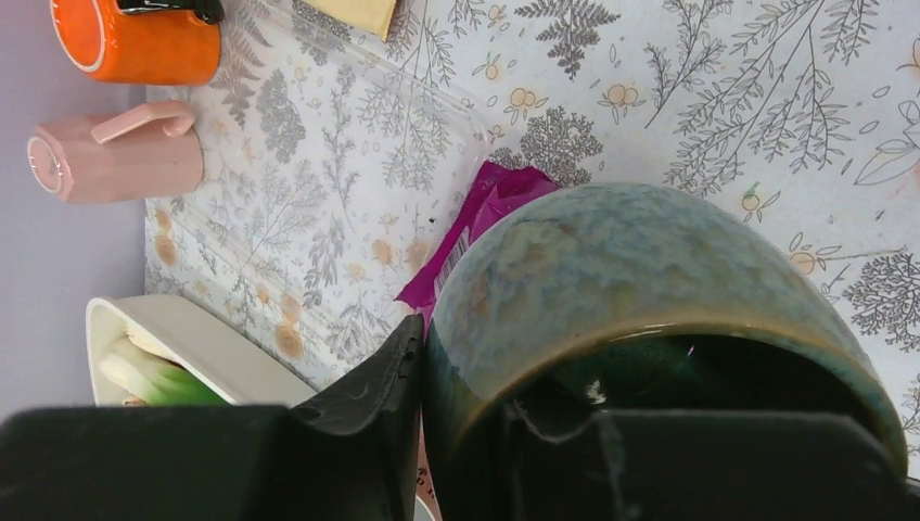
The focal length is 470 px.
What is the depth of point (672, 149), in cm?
26.0
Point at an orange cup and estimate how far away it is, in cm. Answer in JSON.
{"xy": [154, 48], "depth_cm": 35.9}
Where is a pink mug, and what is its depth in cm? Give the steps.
Location: (110, 157)
Edge pixels: (108, 115), (123, 200)
Size in the image = √((123 − 108)² + (200 − 115)²) = 86 px
Actual size ≈ 7.2 cm
Depth = focal length × actual size / size in the image = 470 × 7.2 / 86 = 39.3 cm
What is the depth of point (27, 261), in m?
0.463
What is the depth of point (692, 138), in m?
0.254
